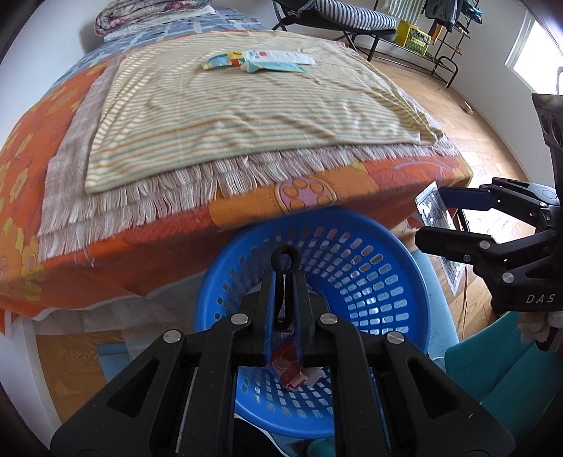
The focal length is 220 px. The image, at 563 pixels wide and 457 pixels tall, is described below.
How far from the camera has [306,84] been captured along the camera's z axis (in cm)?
26.5

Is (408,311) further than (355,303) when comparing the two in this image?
No

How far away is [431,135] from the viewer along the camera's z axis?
0.884ft

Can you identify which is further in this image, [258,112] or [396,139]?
[396,139]

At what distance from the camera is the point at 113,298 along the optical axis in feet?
0.820

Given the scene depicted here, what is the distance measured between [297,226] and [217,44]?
1.365 feet

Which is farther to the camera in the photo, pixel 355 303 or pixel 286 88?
pixel 355 303

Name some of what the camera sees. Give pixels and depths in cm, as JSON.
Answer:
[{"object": "round blue perforated plastic basket", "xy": [380, 281], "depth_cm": 27.2}]

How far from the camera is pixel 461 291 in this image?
0.485m

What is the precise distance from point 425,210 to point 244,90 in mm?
239

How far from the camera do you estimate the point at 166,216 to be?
152 millimetres

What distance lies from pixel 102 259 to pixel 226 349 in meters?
0.150

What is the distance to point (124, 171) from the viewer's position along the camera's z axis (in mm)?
157

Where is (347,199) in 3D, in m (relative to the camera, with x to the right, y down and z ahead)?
(0.060, -0.021, 0.193)

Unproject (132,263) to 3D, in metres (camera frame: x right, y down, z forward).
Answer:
(-0.136, 0.038, 0.160)

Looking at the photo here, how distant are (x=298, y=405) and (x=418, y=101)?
1.690m

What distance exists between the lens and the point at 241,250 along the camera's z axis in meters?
0.220

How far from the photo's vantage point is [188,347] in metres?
0.065
